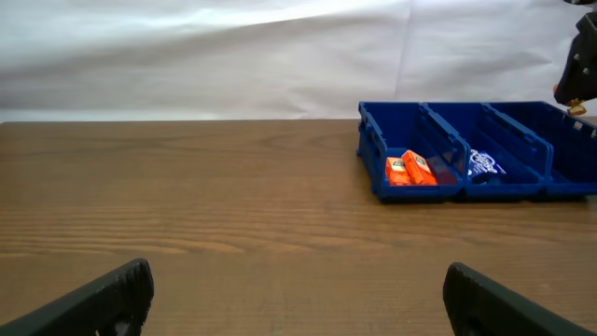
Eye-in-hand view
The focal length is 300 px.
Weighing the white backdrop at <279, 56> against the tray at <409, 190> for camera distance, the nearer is the tray.
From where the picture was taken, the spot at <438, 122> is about 0.401 meters away.
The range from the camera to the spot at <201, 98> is 0.584 meters.
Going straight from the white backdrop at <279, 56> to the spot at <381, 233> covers 0.363 meters.
